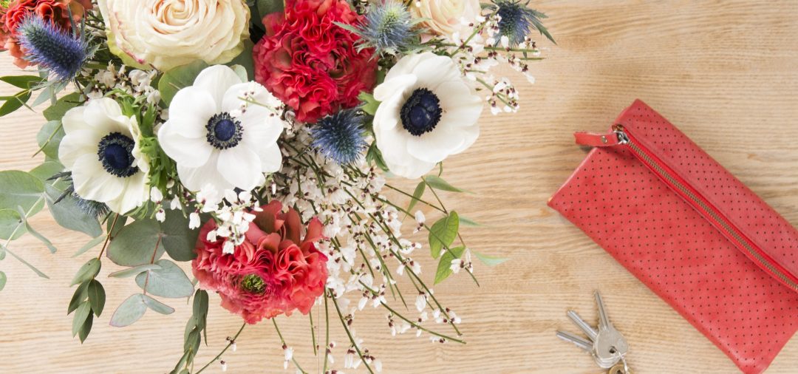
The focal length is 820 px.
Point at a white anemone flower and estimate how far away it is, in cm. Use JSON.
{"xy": [222, 132], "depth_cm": 48.7}
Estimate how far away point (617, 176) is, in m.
0.815
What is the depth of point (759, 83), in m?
0.844
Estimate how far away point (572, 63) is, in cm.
83.5
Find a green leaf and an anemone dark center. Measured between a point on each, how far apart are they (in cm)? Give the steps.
Green leaf: at (166, 281), depth ≈ 56.7 cm
Anemone dark center: at (420, 111), depth ≈ 49.4 cm
Offset across the image ≈ 20.6 cm
Depth offset = 56.7 − 49.4 = 7.3 cm
Distance = √(offset across the image² + depth offset²) = √(20.6² + 7.3²) = 21.9 cm
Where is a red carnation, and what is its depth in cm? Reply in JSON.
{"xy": [265, 266], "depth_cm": 52.0}
